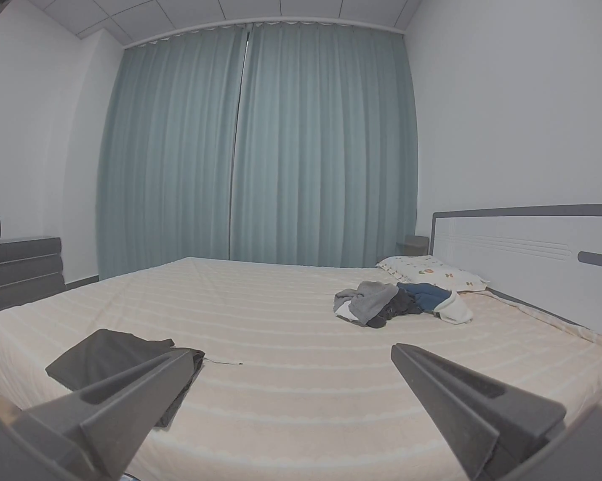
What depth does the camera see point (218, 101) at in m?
Looks like 1.78 m.
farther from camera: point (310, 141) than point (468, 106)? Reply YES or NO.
YES
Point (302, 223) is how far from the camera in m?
1.90 m from the camera.
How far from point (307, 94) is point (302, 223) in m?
About 1.21 m.
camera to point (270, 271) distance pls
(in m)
1.39 m, roughly.
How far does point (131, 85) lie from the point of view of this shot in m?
Around 1.72 m.
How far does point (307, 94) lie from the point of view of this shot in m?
Looks like 1.80 m.
